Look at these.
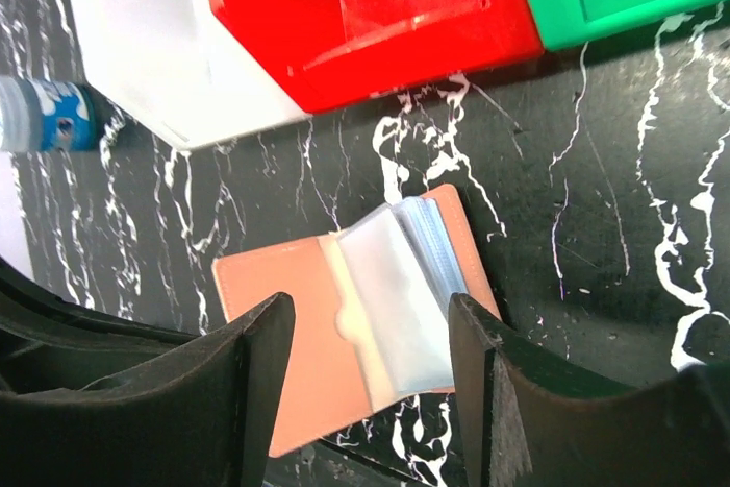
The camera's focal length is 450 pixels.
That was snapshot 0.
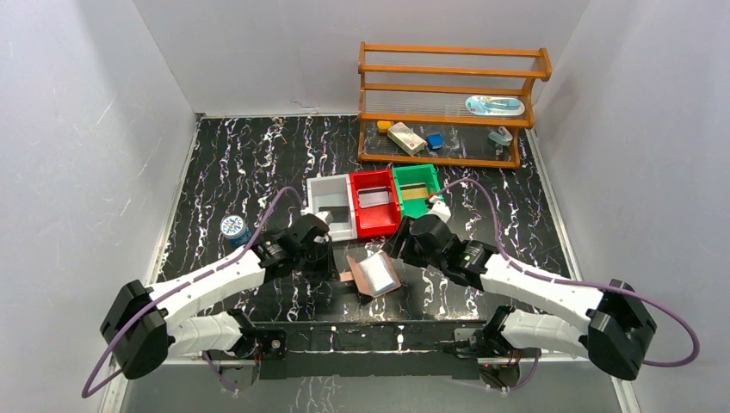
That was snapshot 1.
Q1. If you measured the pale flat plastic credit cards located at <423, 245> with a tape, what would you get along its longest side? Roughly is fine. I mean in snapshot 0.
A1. 94 millimetres

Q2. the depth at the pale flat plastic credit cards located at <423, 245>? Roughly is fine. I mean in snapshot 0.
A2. 218 millimetres

